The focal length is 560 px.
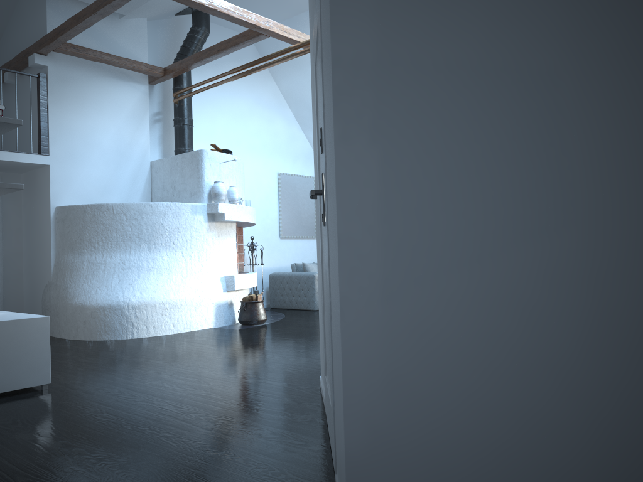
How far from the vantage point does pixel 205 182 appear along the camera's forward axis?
7.24 m

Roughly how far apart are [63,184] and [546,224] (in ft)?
22.9

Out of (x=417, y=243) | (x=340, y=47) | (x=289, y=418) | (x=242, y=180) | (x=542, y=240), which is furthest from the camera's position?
(x=242, y=180)

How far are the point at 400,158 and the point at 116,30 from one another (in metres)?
7.44

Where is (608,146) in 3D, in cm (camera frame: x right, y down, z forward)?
(57, -19, 111)

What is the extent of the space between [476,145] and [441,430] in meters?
0.69

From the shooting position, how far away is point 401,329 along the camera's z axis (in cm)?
144

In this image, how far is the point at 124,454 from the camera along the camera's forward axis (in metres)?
2.50

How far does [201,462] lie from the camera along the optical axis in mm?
2367

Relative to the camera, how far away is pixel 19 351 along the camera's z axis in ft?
12.3

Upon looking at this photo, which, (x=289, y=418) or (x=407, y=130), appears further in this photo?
(x=289, y=418)

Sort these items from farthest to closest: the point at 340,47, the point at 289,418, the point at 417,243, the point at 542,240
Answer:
the point at 289,418 → the point at 340,47 → the point at 417,243 → the point at 542,240

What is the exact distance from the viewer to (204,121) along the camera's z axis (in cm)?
896

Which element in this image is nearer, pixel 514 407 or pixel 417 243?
pixel 514 407

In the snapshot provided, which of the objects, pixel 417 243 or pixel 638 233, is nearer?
pixel 638 233

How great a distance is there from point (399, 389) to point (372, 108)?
75 cm

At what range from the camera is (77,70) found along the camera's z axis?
23.8ft

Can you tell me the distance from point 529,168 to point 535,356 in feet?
1.34

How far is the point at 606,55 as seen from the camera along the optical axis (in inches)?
43.9

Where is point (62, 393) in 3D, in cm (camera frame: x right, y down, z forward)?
(-173, 102, 373)

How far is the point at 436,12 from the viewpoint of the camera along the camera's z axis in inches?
54.0

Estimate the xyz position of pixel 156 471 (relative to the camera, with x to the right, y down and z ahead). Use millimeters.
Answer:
(-678, 947, 2291)

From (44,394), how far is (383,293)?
10.3ft
